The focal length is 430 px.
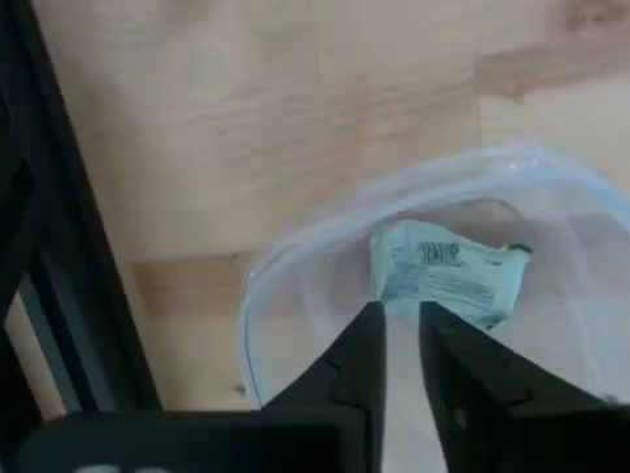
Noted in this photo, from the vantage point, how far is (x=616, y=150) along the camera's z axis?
0.105 meters

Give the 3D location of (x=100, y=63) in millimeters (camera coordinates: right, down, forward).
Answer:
(-62, -50, 130)

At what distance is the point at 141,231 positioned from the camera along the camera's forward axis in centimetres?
14.4

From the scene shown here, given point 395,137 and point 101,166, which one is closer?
point 395,137

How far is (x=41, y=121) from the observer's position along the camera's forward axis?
0.126m

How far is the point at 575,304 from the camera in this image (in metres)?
0.119

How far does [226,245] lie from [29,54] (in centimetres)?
7.3

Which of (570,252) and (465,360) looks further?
(570,252)

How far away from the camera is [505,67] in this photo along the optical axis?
0.346 feet

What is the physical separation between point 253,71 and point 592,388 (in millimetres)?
140

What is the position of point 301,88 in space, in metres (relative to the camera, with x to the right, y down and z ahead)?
(-0.003, -0.041, 0.119)

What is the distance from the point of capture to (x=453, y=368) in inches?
2.98

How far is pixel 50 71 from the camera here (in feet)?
0.419

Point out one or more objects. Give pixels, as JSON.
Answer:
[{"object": "clear tub", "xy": [618, 224]}]

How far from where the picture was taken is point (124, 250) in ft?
0.484

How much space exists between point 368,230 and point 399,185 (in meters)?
0.016

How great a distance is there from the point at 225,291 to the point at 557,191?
0.106 meters

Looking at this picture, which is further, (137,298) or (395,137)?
(137,298)
